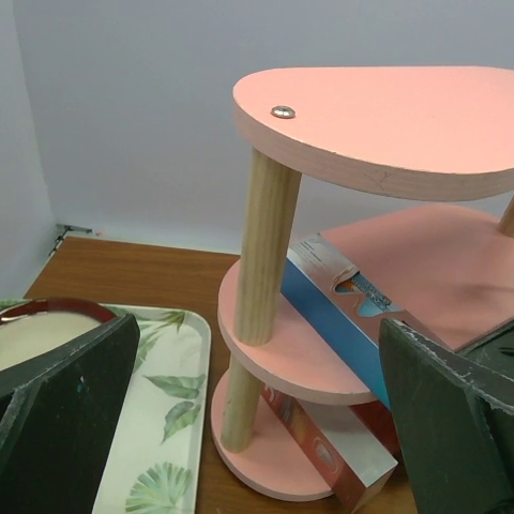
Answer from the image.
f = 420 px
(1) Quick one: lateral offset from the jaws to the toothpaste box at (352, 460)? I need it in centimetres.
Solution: Right by 7.2cm.
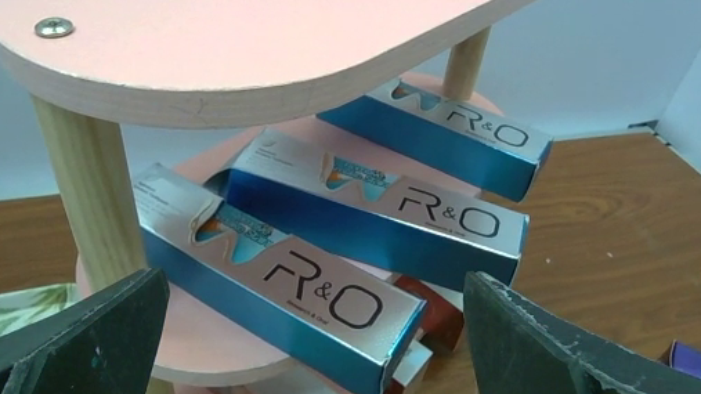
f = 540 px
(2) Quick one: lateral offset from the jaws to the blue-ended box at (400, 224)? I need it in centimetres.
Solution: Right by 4.3cm.
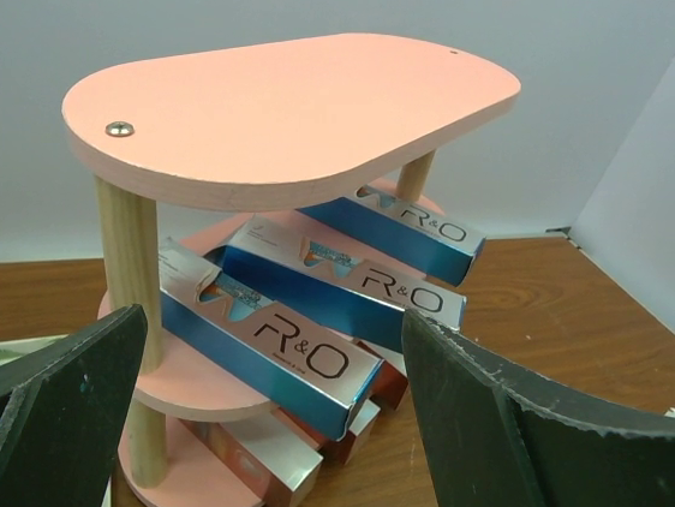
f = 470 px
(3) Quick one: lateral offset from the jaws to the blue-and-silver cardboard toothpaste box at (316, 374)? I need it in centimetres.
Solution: Right by 1.9cm.
